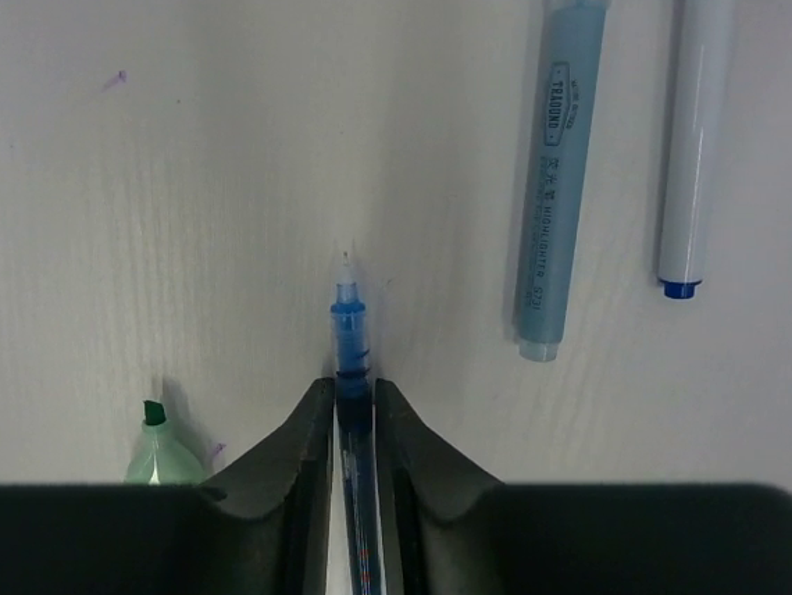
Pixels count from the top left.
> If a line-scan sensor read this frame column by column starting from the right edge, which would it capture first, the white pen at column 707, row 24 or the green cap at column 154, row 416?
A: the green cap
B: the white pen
B: the white pen
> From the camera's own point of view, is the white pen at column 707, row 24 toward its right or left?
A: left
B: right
B: right
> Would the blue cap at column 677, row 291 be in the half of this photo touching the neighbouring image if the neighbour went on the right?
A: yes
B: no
A: yes
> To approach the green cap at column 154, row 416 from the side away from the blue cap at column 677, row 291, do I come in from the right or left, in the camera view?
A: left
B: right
A: left
